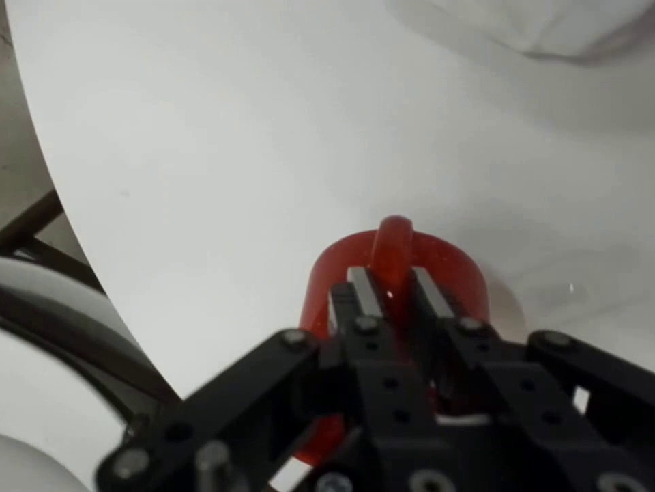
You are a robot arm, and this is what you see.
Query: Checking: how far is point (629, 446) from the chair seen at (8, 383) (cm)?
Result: About 96.3 cm
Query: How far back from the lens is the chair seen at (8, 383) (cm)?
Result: About 82.7 cm
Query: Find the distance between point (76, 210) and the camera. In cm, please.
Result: About 38.0 cm
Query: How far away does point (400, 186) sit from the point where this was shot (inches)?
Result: About 11.8 in
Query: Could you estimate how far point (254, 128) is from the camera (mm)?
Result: About 304 mm
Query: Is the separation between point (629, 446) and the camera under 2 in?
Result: No
